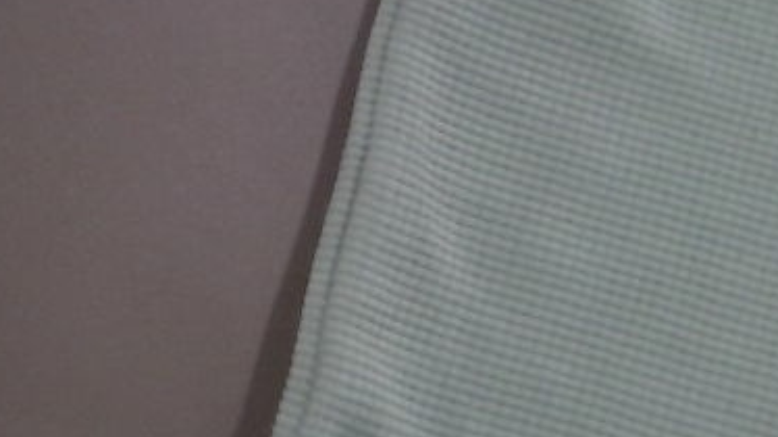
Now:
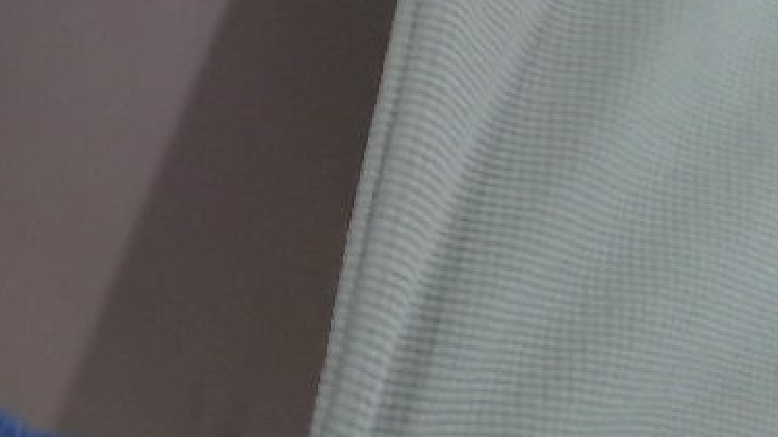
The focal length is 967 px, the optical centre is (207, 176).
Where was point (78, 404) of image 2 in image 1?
out of view
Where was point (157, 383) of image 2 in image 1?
out of view
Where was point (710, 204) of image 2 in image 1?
out of view
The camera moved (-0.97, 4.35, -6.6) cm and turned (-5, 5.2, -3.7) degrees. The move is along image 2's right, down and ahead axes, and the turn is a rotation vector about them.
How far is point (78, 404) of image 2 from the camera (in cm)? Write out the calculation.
In image 1: out of view, so can't triangulate
Depth by eye ~ 23.1 cm
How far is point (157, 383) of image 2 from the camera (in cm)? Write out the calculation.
In image 1: out of view, so can't triangulate
Depth by eye ~ 23.4 cm
